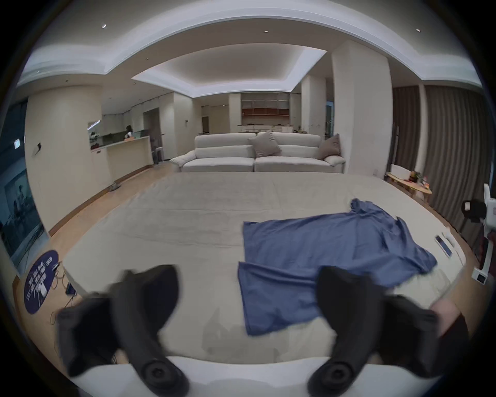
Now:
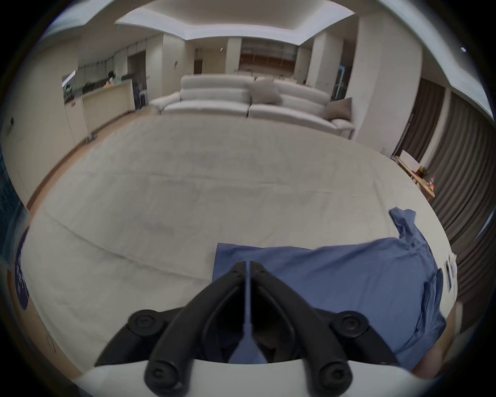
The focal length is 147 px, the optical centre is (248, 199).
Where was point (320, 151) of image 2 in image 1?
[304, 187]
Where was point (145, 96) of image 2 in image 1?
[162, 152]
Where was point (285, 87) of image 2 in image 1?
[283, 138]
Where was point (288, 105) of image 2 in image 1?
[286, 153]
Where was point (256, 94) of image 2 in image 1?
[258, 148]
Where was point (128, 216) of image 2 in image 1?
[190, 228]
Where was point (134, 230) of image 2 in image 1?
[196, 233]
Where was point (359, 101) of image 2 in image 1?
[345, 134]
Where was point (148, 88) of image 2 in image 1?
[164, 144]
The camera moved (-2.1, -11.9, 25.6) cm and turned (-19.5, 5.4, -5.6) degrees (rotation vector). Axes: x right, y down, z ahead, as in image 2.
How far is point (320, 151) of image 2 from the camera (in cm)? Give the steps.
Same point in image 1: (304, 187)
Lens distortion: too large to triangulate
Depth by eye ≈ 52.3 cm
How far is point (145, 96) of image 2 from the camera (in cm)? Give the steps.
Same point in image 1: (162, 152)
Lens distortion: too large to triangulate
Depth by eye ≈ 311.9 cm
